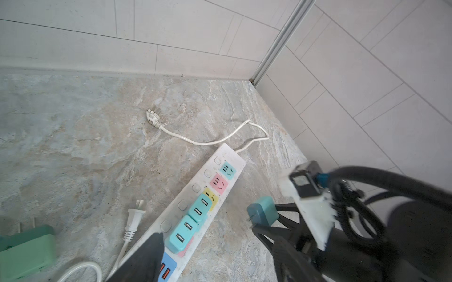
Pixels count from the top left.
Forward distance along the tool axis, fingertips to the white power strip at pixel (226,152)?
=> For the fingertips to be even with the white power strip at pixel (226,152), the arm must advance 11.0 in.
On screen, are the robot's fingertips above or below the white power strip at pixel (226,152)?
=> The robot's fingertips appear below the white power strip at pixel (226,152) in the camera image.
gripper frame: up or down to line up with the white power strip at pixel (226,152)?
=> For pointing at the white power strip at pixel (226,152), the required vertical shift in the end effector's frame is down.
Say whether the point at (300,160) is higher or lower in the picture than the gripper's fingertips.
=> The point at (300,160) is higher in the picture.
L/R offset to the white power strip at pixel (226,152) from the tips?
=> The side-to-side move that centers the gripper on the white power strip at pixel (226,152) is 0.6 in right.
